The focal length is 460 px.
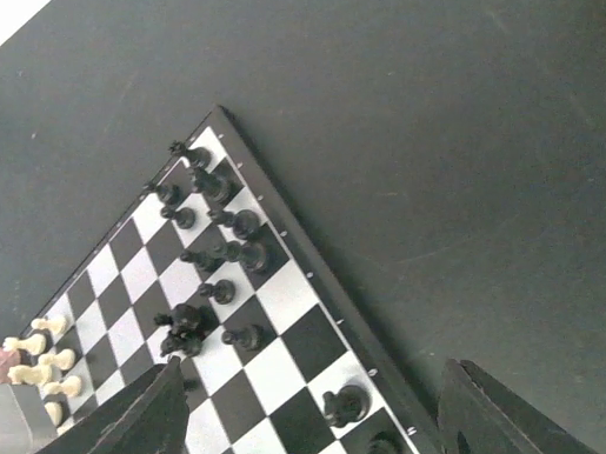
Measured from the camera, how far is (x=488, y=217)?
0.231 m

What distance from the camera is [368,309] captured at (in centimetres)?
25.5

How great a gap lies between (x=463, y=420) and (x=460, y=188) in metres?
0.178

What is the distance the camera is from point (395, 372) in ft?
0.734

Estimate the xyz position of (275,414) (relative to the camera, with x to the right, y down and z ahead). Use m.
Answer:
(-0.015, 0.103, 0.253)

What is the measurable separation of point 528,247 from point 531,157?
45 mm

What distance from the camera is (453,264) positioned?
0.772 ft

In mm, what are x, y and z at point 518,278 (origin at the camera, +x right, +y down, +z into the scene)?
(102, 24, 218)

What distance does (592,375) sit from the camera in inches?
7.65

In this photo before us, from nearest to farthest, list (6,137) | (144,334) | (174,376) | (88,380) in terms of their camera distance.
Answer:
1. (174,376)
2. (144,334)
3. (88,380)
4. (6,137)

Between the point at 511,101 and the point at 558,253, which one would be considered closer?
the point at 558,253

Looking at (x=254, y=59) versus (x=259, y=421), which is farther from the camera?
(x=254, y=59)

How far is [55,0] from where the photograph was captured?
0.563 m

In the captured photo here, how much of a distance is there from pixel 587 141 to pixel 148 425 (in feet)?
0.731

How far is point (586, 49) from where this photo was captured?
22.3 centimetres

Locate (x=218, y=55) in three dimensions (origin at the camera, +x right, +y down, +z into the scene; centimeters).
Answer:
(-6.8, -13.8, 36.9)

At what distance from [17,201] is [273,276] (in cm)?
38.0

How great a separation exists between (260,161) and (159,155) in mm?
115

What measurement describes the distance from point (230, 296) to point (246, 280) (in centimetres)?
1.4

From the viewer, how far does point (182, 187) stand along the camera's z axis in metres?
0.334

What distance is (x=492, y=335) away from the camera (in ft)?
0.716

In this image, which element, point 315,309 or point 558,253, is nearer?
point 558,253

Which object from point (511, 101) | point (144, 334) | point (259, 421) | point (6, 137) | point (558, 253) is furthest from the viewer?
point (6, 137)
